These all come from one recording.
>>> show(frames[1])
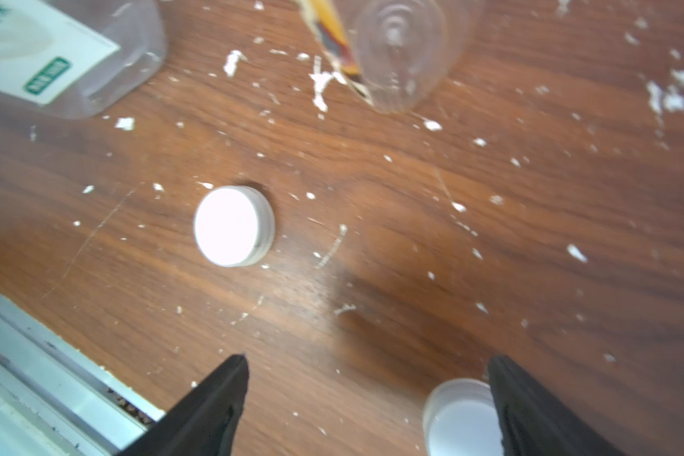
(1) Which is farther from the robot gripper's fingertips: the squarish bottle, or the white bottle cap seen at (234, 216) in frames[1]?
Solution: the squarish bottle
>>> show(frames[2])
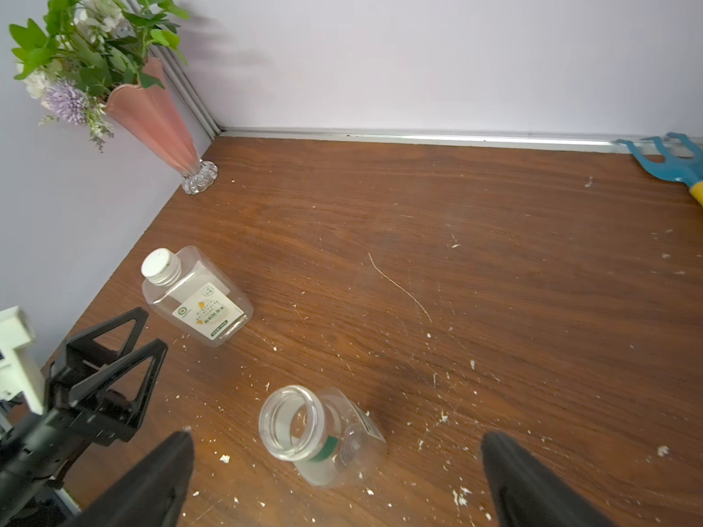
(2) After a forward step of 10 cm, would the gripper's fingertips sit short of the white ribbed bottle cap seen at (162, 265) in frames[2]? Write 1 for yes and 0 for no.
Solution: 1
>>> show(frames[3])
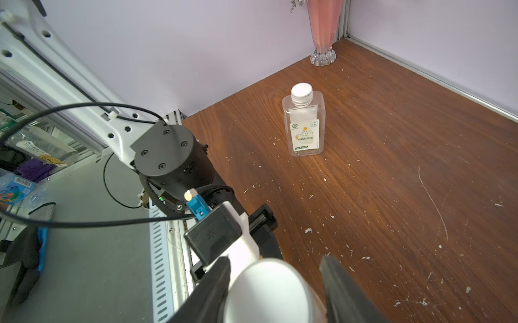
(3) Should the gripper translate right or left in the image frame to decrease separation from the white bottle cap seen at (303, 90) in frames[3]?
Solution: right
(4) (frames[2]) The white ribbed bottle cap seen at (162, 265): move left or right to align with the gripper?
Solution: right
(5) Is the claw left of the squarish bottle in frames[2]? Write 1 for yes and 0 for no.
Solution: 0
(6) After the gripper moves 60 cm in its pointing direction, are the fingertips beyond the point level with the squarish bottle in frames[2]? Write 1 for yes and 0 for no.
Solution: 1
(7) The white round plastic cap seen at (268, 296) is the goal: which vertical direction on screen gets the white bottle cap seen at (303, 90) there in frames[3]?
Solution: down
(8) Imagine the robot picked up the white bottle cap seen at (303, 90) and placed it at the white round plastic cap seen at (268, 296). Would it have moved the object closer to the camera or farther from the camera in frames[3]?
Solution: closer
